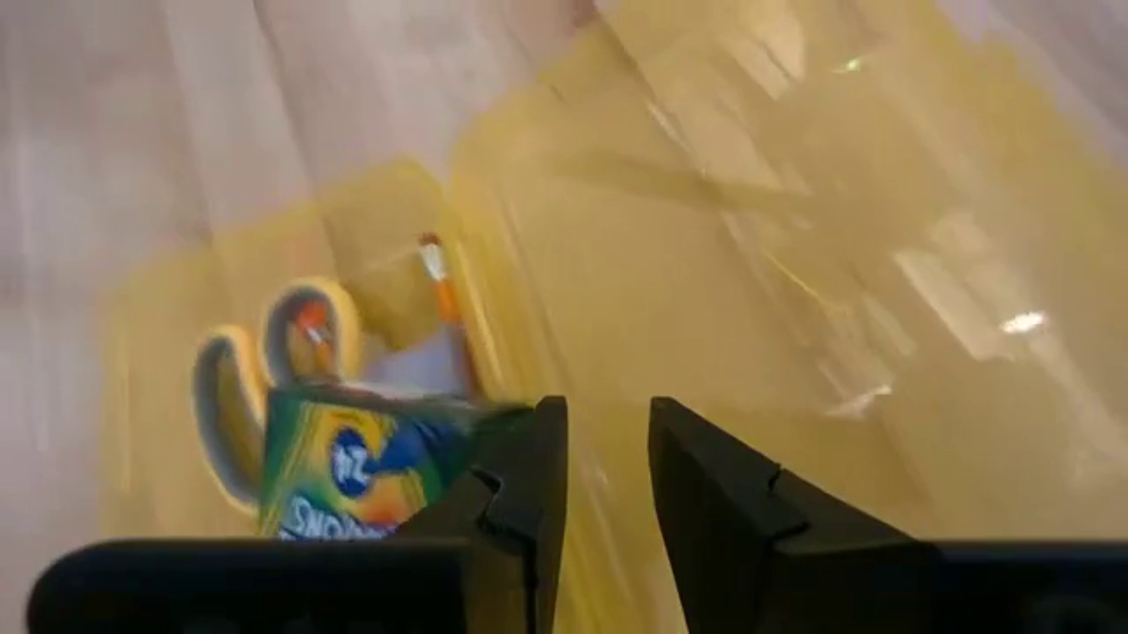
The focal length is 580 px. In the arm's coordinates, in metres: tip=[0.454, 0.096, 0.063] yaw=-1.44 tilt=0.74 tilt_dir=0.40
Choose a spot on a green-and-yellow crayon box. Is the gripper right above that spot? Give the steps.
Green-and-yellow crayon box: at (362, 467)
Where the gripper would land: (650, 461)
Gap right in the picture ~ -0.067 m
Gap up in the picture ~ -0.005 m
Picture right, in the arm's axes = (cos(yaw), sin(yaw)) = (cos(-1.44), sin(-1.44)) = (0.130, -0.991)
Picture up, in the arm's axes = (-sin(yaw), cos(yaw)) = (0.991, 0.130)
Move = gap right * picture right + gap up * picture up = -0.067 * (0.130, -0.991) + (-0.005) * (0.991, 0.130) = (-0.014, 0.066) m
Goal = tip + move = (0.454, 0.096) + (-0.014, 0.066) = (0.440, 0.162) m
Distance to move = sqrt((-0.014)**2 + 0.066**2) = 0.067 m
Lined up (within 0.02 m)? 0.067 >= 0.02, so no
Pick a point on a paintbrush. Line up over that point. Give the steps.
Paintbrush: at (437, 282)
Where the gripper would land: (650, 461)
Gap right in the picture ~ -0.074 m
Gap up in the picture ~ 0.066 m
Picture right, in the arm's axes = (cos(yaw), sin(yaw)) = (cos(-1.44), sin(-1.44)) = (0.130, -0.991)
Picture up, in the arm's axes = (-sin(yaw), cos(yaw)) = (0.991, 0.130)
Move = gap right * picture right + gap up * picture up = -0.074 * (0.130, -0.991) + 0.066 * (0.991, 0.130) = (0.056, 0.082) m
Goal = tip + move = (0.454, 0.096) + (0.056, 0.082) = (0.510, 0.178) m
Distance to move = sqrt(0.056**2 + 0.082**2) = 0.099 m
Already lined up (within 0.02 m)? 0.099 >= 0.02, so no
